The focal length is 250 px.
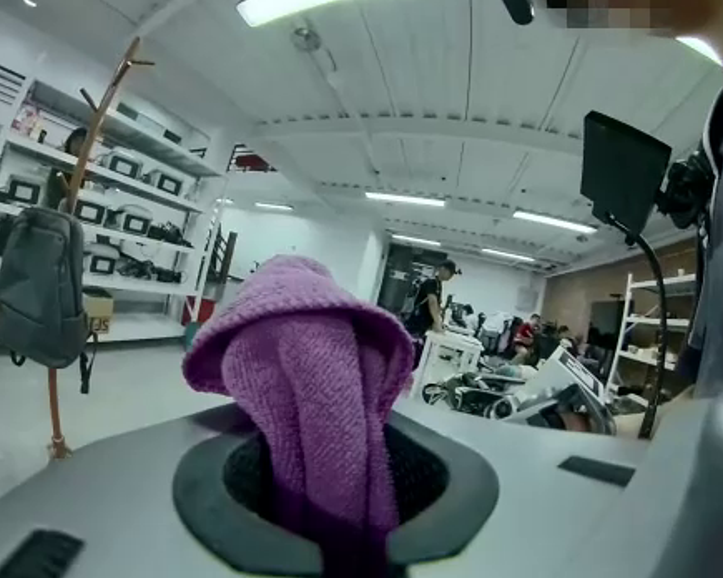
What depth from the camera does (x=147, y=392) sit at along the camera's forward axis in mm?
1297

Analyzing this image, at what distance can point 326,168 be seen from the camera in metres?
3.88

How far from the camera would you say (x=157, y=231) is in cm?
179.8

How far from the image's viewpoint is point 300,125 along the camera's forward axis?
2.59m

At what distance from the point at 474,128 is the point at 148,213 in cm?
310.3

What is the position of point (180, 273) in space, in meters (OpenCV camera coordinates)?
(-1.933, -0.145, 2.264)

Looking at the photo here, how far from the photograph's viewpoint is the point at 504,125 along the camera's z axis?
197.0 cm

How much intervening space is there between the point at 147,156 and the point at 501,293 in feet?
23.06

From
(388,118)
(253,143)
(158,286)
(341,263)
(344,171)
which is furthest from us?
(341,263)

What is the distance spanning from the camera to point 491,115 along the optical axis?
1.90 metres

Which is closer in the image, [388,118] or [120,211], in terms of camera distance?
[120,211]

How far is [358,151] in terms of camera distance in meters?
3.15

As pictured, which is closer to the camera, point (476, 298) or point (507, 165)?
point (507, 165)

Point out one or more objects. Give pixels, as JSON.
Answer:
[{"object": "cloth", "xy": [313, 381]}, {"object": "backpack", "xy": [37, 288]}]

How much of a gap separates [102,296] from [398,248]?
5.65 metres

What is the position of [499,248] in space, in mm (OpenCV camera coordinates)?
(3096, -864, 5299)

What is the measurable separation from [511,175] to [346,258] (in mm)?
3395

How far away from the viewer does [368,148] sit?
284.2 centimetres
